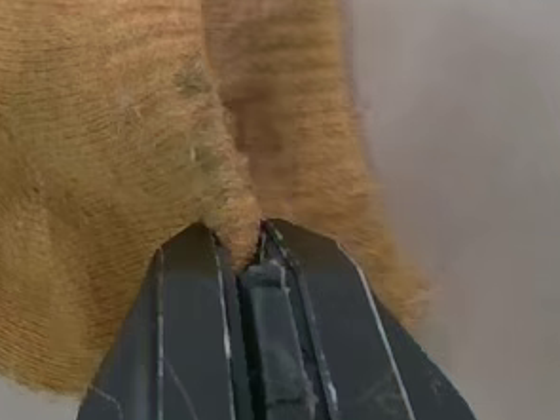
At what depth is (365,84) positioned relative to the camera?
128 mm

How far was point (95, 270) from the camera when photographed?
0.102 metres

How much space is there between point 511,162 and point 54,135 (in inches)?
2.73

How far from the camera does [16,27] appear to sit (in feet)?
0.327

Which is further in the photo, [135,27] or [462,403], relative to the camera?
[135,27]

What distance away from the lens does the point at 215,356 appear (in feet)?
0.220

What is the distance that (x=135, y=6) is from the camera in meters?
0.095

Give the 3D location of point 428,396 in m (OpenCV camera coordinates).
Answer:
(0.012, 0.016, 0.067)

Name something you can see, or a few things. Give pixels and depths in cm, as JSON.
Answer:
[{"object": "ribbed cuff", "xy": [274, 71], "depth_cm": 10.6}]

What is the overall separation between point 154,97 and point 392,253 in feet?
0.146

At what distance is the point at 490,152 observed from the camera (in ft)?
0.400

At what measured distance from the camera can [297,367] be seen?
69 mm

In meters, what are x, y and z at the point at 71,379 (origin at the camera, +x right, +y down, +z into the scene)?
(-0.031, 0.025, 0.109)

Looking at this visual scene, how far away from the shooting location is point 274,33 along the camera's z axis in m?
0.107

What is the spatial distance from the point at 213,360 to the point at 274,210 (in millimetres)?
40

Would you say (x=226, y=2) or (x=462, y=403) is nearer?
(x=462, y=403)

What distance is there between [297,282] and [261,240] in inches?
0.50
